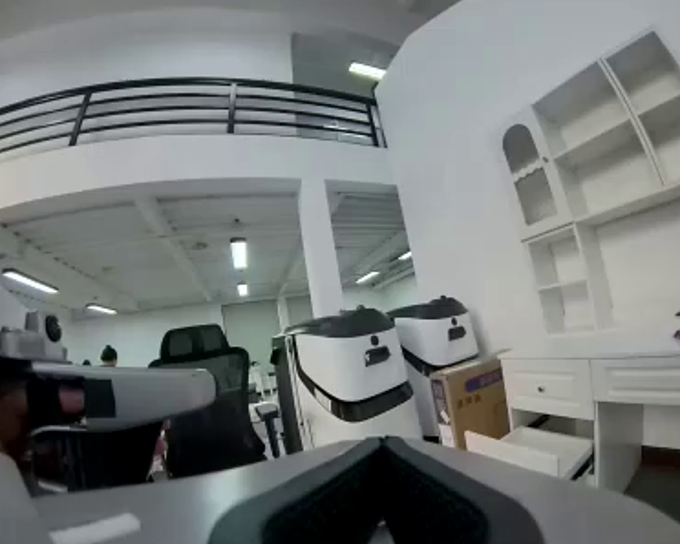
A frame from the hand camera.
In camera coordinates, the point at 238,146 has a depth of two hundred twenty centimetres.
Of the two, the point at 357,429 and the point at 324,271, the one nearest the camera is the point at 357,429.
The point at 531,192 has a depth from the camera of one hundred eleven centimetres.
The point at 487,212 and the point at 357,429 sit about one hundred fifty centimetres from each other.
